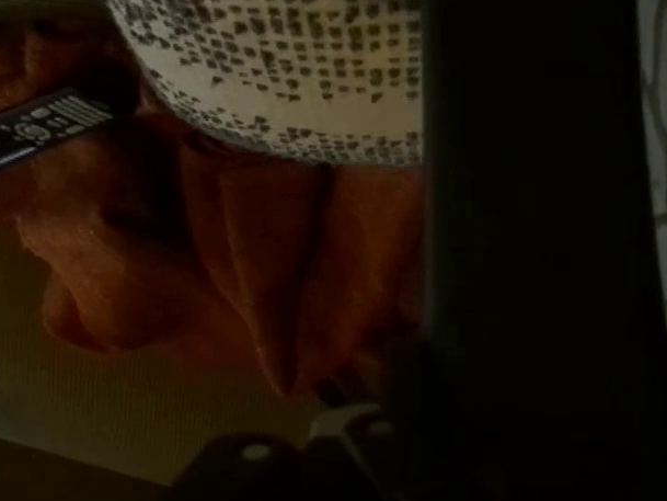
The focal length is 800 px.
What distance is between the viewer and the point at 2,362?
962mm

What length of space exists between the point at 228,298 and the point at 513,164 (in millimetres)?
579

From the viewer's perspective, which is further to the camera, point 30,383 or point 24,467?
point 24,467

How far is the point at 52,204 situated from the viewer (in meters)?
0.718

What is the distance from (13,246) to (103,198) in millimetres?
326

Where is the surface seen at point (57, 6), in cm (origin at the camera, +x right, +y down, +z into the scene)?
(-19.0, -16.9, 58.6)

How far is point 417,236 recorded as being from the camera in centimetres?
63.0

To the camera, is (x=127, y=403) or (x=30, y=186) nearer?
(x=30, y=186)

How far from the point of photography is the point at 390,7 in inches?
10.80

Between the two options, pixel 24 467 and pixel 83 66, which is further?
pixel 24 467

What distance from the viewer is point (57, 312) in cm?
77.0

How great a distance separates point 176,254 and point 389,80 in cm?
42.4

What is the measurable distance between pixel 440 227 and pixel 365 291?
0.512m

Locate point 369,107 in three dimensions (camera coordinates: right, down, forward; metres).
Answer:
(0.016, -0.060, 0.343)

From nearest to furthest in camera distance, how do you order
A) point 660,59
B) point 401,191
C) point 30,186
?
1. point 660,59
2. point 401,191
3. point 30,186

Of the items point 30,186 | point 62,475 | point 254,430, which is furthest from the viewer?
point 62,475

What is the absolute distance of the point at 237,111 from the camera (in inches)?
14.75

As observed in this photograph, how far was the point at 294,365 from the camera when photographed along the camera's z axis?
0.690 metres

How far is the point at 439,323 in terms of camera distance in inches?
5.73

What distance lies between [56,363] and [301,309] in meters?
0.401

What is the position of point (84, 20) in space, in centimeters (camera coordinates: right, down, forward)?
(-17.6, -16.4, 60.0)

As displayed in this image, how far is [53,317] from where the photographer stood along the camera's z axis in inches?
30.46

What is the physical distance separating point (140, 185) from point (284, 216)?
0.425 feet
